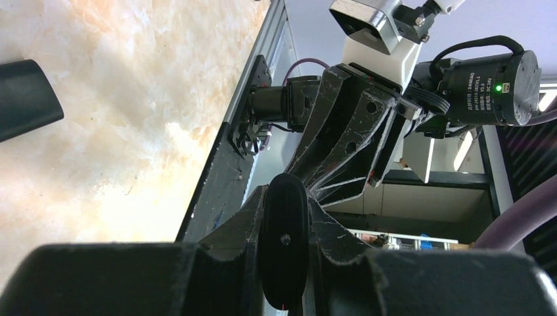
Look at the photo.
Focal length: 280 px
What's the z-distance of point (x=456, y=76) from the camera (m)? I'd estimate 0.239 metres.
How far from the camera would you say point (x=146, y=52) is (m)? About 0.272 metres from the camera.
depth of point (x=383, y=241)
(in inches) I'd say 154.3 inches.
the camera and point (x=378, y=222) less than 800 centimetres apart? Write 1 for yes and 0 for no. 1
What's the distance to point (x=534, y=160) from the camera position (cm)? That's 346.8 centimetres.
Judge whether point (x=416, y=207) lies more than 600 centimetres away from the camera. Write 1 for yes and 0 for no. 0
